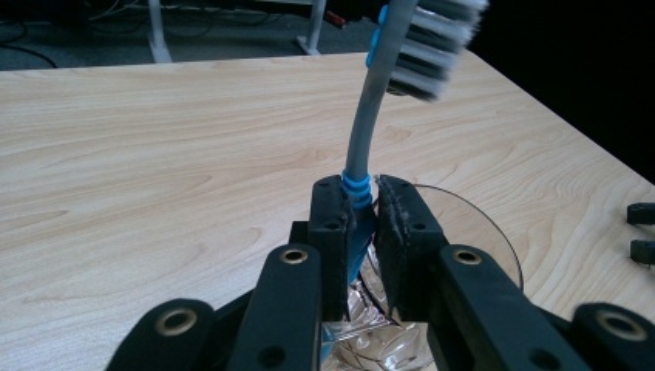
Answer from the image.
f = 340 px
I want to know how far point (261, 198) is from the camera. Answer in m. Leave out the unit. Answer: 0.273
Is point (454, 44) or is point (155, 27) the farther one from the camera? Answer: point (155, 27)
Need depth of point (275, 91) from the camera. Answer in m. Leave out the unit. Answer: 0.378
